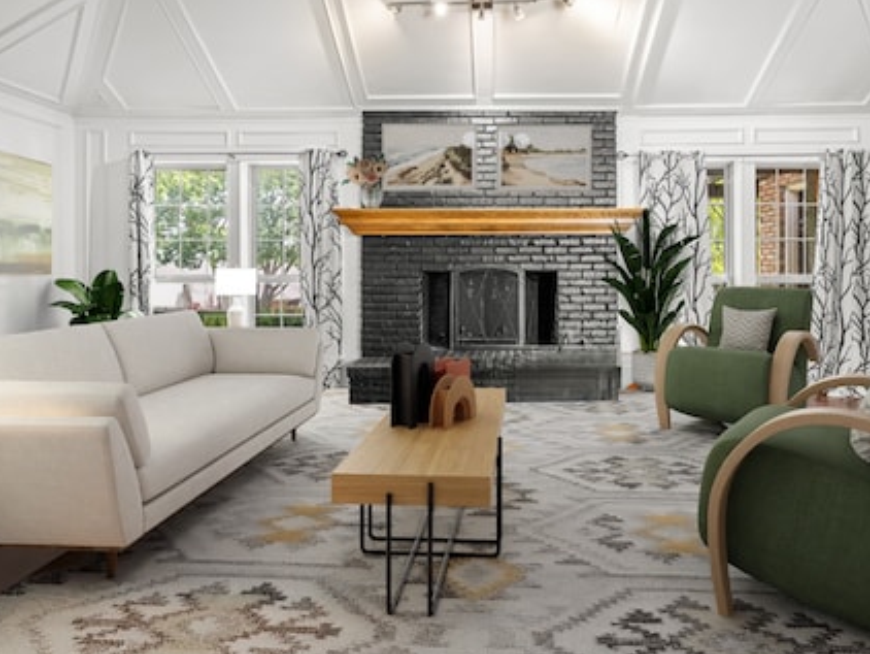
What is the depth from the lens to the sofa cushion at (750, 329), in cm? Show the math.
Edge pixels: (721, 329), (772, 329)
Physical size across the line of sight ≈ 31.5 cm
Size in pixels = 772 - 721 = 51 px
Focal length ≈ 740 px
Distance = focal length × physical size / size in pixels = 740 × 31.5 / 51 = 457.1 cm
